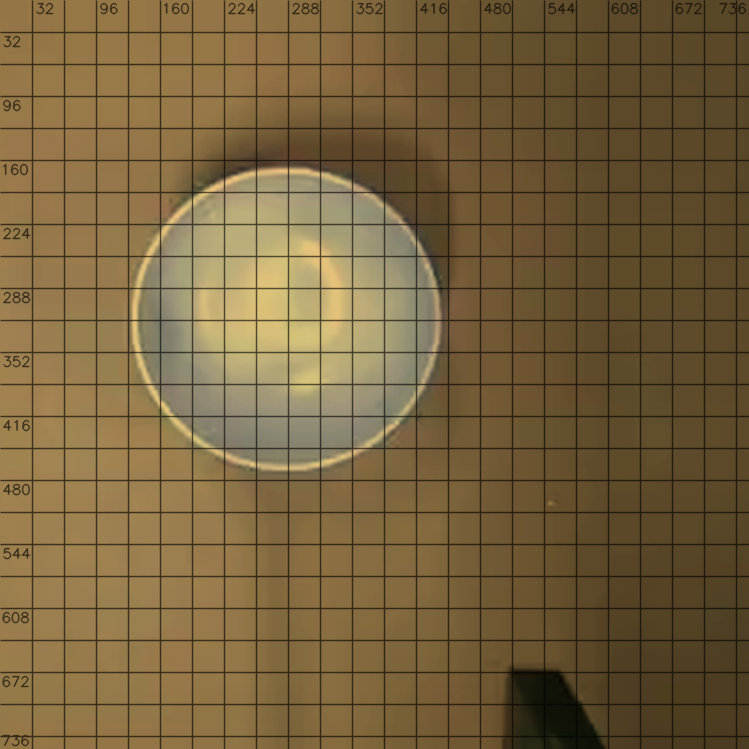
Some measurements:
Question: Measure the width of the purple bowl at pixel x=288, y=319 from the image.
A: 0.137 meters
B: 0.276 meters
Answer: A

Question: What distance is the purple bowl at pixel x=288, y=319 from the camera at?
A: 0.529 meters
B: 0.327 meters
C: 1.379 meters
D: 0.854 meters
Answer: A

